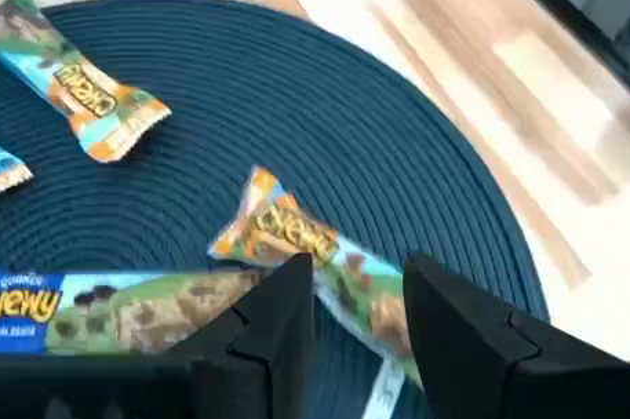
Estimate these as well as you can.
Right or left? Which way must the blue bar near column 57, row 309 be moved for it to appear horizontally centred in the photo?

right

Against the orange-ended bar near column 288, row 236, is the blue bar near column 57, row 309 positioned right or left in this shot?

left

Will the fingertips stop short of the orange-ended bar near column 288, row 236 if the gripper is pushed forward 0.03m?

yep

